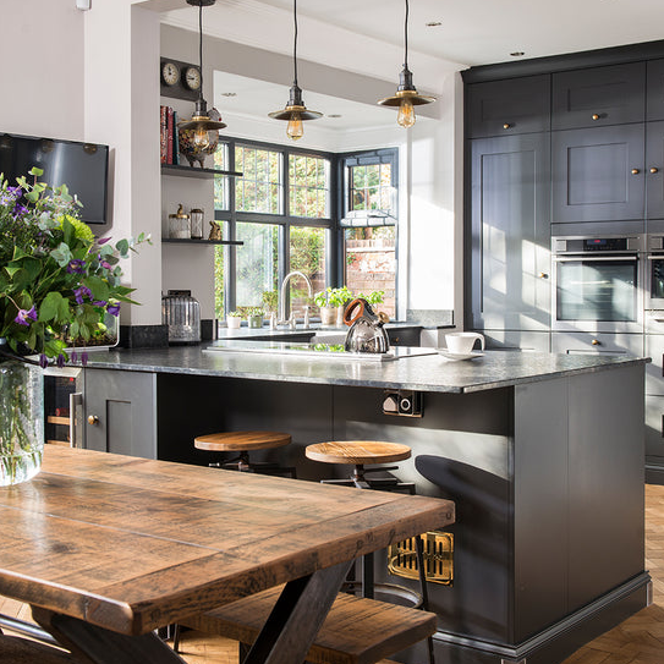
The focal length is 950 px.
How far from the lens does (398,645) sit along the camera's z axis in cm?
202

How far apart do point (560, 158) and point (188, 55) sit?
2721 mm

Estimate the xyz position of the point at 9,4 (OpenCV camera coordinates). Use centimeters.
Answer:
(-151, -153, 445)

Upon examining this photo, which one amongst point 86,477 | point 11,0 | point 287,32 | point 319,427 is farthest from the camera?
point 287,32

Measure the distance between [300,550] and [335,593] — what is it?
28 centimetres

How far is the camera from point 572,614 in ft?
10.8

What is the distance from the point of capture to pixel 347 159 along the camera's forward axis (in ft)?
25.6

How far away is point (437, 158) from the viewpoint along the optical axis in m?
6.99

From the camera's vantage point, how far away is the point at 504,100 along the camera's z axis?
680 centimetres

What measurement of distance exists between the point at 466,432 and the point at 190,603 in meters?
1.99

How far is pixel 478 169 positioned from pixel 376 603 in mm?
5112

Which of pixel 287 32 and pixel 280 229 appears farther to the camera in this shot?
pixel 280 229

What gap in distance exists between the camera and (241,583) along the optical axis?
4.42 feet

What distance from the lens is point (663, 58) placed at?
6.12 m

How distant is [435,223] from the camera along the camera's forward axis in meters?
7.00

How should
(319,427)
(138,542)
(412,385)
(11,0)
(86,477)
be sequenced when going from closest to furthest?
1. (138,542)
2. (86,477)
3. (412,385)
4. (319,427)
5. (11,0)

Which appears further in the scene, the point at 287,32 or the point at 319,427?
the point at 287,32

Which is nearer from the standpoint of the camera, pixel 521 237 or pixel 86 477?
pixel 86 477

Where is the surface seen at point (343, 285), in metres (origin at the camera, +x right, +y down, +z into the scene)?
(0.09, -0.38, 7.87)

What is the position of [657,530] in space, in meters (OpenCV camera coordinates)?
(1.67, 1.02, 4.92)

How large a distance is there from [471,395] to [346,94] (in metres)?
3.60

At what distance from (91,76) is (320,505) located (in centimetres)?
357

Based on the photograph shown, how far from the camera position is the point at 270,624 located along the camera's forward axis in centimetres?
164
